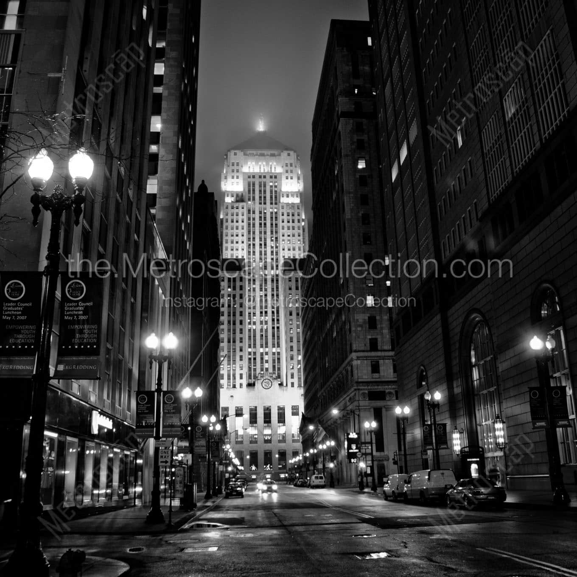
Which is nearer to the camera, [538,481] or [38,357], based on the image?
[38,357]

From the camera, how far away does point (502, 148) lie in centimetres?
4681

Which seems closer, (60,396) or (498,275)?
(60,396)

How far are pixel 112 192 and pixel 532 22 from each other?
3107 centimetres

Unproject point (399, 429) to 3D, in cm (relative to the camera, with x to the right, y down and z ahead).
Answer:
(1489, 1893, 7894)

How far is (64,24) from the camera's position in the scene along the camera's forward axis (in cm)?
2711

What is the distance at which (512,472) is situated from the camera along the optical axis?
43344mm

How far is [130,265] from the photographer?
42.3 metres

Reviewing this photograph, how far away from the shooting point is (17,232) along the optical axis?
23.4m

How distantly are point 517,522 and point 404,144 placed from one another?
6116cm

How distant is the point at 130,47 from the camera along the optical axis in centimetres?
4266

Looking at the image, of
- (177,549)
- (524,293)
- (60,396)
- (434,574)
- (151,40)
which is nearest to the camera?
(434,574)

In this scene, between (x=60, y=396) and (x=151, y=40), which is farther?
(x=151, y=40)

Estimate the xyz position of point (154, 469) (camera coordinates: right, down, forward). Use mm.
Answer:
(-5839, 7894, 25656)

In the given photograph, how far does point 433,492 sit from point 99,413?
19577 mm

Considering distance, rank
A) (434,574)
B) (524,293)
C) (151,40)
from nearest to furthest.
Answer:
(434,574)
(524,293)
(151,40)

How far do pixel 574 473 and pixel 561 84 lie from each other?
24086mm

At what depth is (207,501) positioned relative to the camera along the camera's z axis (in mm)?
47156

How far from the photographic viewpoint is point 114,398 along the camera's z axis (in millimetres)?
37500

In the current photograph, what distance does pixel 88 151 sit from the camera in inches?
509

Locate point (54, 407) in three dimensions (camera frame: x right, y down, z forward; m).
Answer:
(-9.96, 5.07, 24.98)

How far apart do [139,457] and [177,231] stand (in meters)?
31.4

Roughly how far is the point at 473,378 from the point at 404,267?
869 inches
